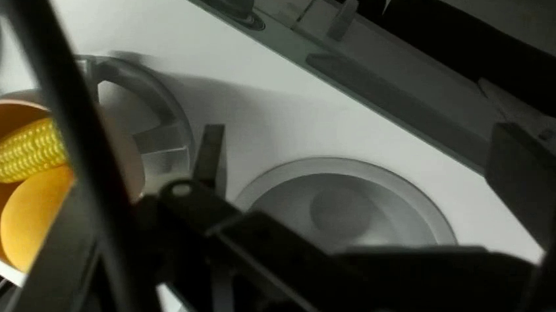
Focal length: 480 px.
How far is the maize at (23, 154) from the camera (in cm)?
29.6
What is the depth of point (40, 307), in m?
0.080
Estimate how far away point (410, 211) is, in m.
0.322
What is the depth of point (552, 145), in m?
0.480
